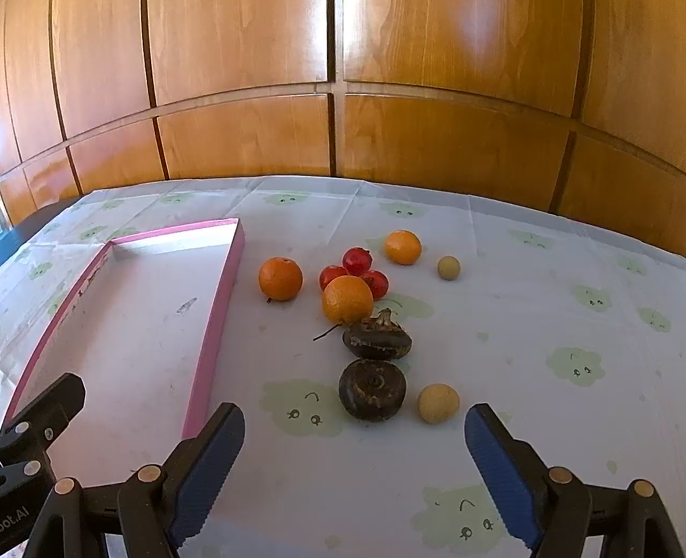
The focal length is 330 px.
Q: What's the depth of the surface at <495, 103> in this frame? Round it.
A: The estimated depth of the surface at <495, 103> from the camera is 41 cm.
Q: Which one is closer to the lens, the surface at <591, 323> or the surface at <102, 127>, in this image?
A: The surface at <591, 323> and the surface at <102, 127> differ in depth, and the closer of them is the surface at <591, 323>.
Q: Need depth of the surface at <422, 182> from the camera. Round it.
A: From where the picture was taken, the surface at <422, 182> is about 52 cm away.
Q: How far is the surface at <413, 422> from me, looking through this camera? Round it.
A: The camera's distance to the surface at <413, 422> comes out to 20 cm.
